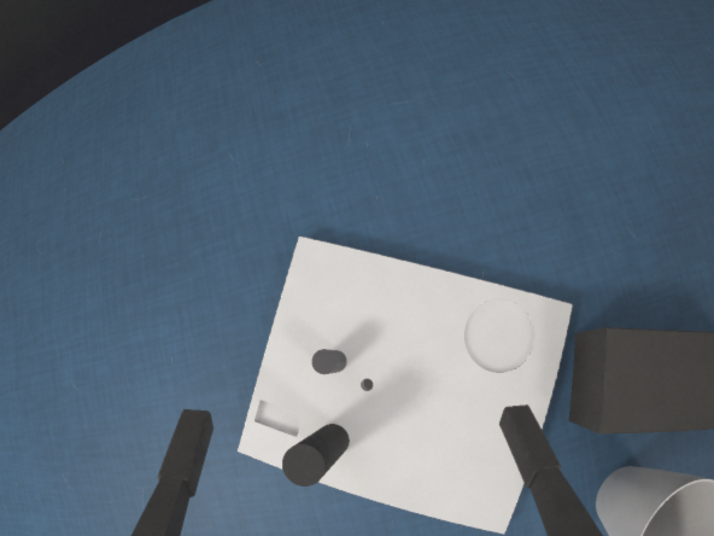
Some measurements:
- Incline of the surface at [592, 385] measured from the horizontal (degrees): 90
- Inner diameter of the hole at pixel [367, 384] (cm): 0.8
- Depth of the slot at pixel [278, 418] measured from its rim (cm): 0.6
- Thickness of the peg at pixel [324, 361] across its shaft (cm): 1.4
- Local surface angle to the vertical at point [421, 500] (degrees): 90
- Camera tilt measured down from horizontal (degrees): 75
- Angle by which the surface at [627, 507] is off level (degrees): 83
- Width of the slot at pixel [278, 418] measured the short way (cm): 1.6
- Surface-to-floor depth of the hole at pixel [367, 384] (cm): 1.6
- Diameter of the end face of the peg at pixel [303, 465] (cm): 2.2
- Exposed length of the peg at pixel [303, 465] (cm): 6.8
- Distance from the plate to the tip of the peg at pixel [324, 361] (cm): 3.3
